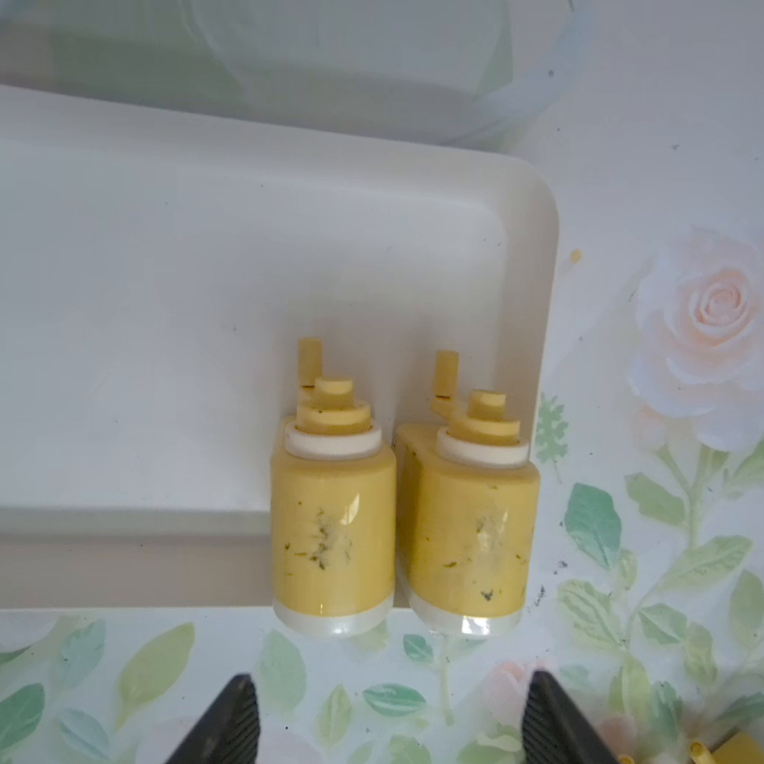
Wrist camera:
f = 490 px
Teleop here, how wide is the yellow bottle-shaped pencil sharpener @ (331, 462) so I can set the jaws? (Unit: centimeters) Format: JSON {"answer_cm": 4.3}
